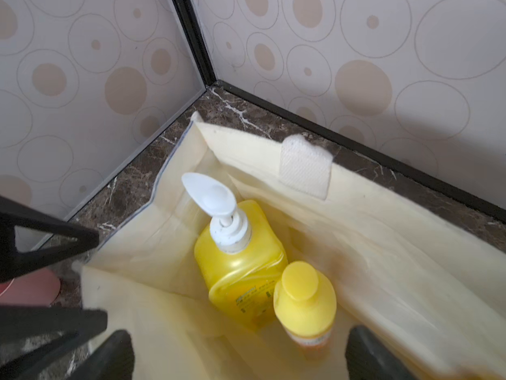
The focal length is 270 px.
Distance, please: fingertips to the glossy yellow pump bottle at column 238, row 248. 5.8in.
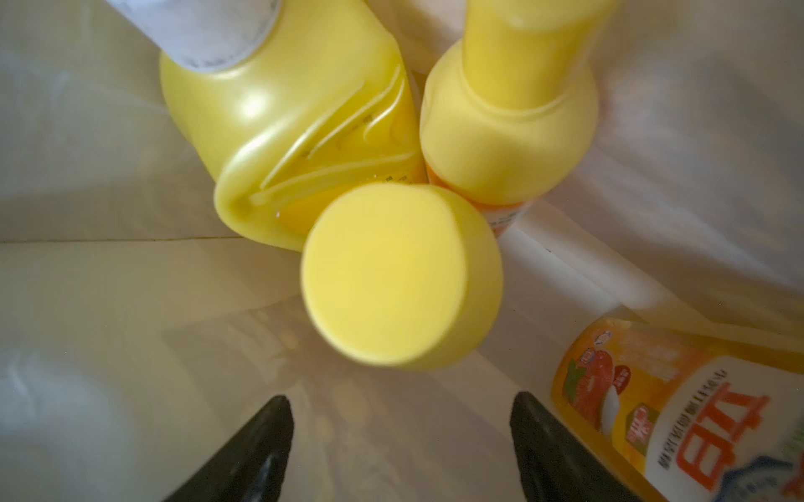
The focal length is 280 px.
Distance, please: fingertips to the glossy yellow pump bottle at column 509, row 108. 3.5in.
